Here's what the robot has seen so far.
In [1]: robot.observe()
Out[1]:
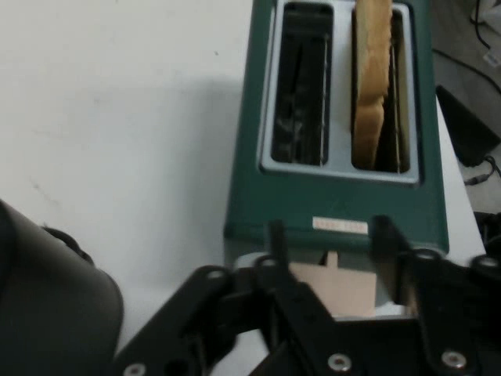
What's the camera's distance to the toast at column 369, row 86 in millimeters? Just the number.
273
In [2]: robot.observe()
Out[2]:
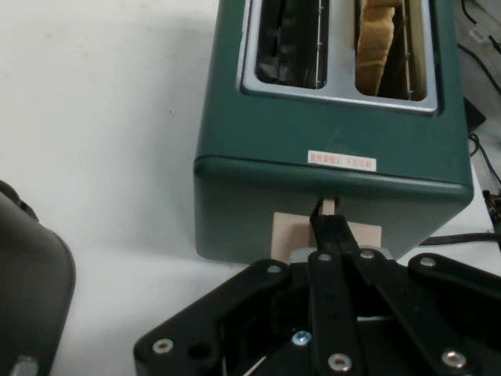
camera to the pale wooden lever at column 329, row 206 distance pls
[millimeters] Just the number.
223
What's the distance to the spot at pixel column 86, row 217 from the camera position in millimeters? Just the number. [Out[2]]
371
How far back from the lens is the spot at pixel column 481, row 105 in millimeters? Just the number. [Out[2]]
1180
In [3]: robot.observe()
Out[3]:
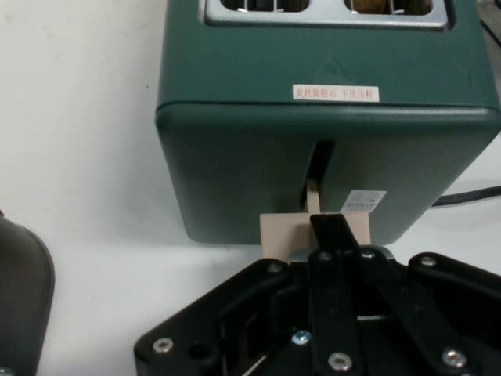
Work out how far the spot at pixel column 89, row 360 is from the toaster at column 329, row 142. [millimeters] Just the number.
207
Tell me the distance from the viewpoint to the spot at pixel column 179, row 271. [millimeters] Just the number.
316
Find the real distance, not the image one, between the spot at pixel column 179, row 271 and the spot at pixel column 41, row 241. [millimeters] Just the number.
94
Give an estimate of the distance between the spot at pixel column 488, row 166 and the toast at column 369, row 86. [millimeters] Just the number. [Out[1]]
1023
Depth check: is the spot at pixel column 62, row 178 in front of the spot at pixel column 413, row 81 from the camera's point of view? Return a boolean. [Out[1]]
False
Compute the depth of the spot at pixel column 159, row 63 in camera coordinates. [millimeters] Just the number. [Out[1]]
530
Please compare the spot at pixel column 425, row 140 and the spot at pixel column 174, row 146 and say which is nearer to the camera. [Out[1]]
spot at pixel column 425, row 140
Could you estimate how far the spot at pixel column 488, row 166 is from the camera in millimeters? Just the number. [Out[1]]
1160
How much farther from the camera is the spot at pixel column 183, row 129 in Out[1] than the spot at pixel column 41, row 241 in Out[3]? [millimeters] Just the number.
176
